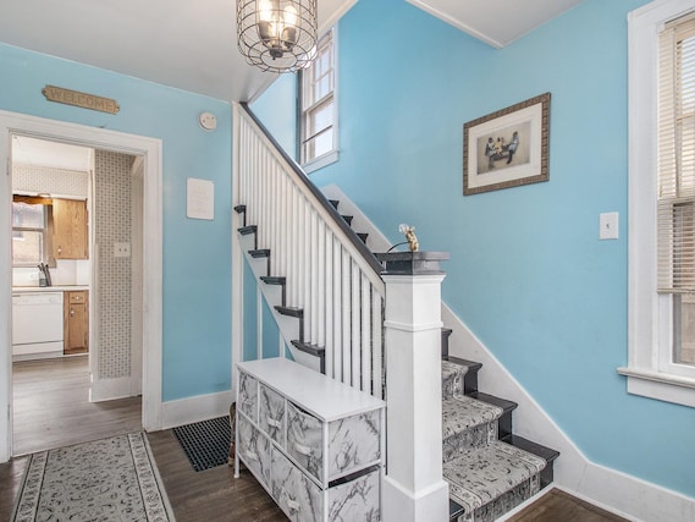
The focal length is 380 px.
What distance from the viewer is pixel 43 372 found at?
436cm

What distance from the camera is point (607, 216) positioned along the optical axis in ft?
5.88

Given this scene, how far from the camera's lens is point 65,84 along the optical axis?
2.51 meters

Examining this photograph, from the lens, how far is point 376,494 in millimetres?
1573

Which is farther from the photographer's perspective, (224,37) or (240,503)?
(224,37)

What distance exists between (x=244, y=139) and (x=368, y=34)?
1.41 meters

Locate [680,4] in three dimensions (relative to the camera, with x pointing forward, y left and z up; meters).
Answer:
(1.58, -1.38, 1.06)

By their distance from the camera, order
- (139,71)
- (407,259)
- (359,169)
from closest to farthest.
(407,259)
(139,71)
(359,169)

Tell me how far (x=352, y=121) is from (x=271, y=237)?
150 centimetres

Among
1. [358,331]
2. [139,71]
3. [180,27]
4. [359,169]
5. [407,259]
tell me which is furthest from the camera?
[359,169]

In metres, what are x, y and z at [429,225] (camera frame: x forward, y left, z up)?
(2.70, -0.58, 0.25)

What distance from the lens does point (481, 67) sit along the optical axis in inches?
92.2

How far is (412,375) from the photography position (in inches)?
56.9

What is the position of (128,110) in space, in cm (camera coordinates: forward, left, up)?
(274, 159, 109)

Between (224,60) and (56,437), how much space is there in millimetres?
2854

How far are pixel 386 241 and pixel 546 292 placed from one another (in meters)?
1.32

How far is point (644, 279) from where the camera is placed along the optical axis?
1681mm

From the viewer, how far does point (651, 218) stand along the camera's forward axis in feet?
5.45

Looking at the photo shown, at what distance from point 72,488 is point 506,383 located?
8.01 feet

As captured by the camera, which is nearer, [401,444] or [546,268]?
[401,444]

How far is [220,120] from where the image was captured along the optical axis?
314 centimetres

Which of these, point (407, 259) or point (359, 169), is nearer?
point (407, 259)

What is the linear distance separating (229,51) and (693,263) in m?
2.74
